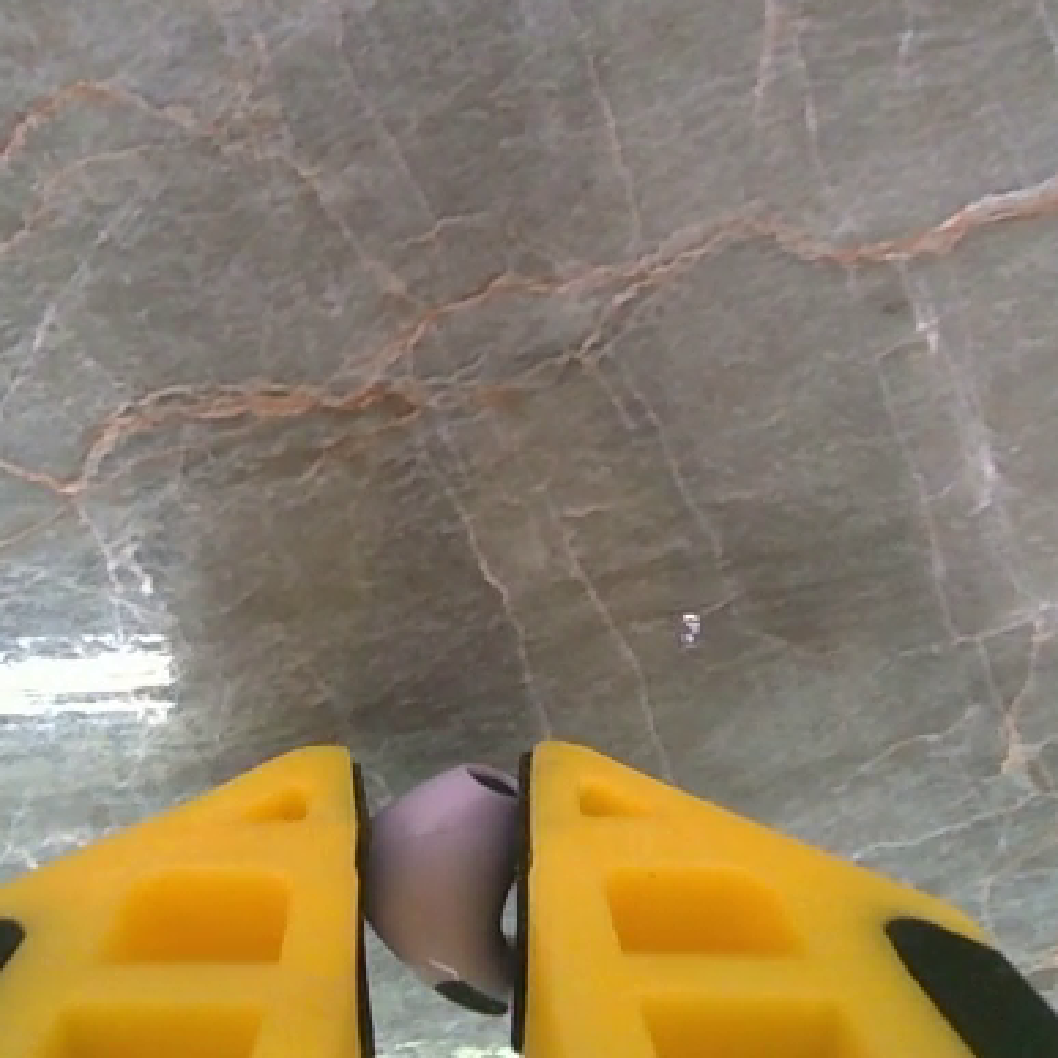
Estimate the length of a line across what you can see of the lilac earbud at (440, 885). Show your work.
Physical span ≈ 1.8 cm
Edges: (434, 985), (447, 772)
Span in pixels = √((447 − 434)² + (985 − 772)²) = 213 px
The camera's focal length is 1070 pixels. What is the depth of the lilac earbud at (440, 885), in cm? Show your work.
Distance = focal length × physical span ÷ span in pixels = 1070 × 1.8 ÷ 213 = 9.0 cm
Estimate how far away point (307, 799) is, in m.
0.080
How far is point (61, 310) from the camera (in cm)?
8.9
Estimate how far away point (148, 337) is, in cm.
9.0
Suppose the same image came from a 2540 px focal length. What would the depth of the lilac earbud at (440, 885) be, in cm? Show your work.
Distance = focal length × physical span ÷ span in pixels = 2540 × 1.8 ÷ 213 = 21.5 cm
